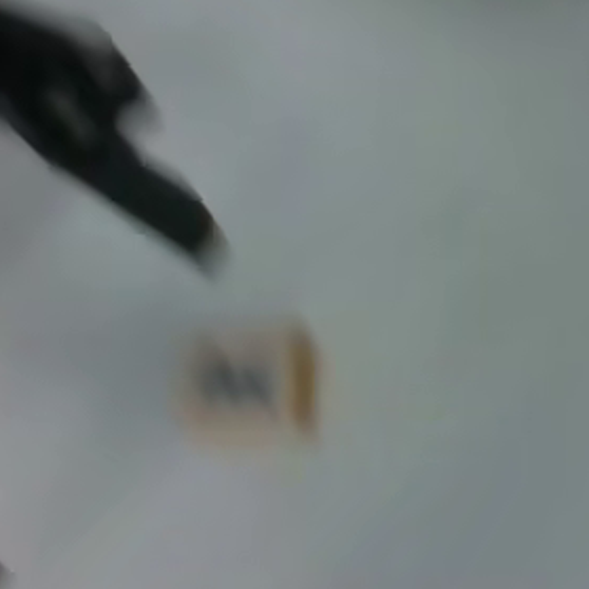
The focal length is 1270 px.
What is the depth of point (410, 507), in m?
0.290
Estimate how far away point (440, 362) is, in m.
0.299
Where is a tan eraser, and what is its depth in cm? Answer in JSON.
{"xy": [250, 383], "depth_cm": 31.4}
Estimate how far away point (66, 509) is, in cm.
32.3
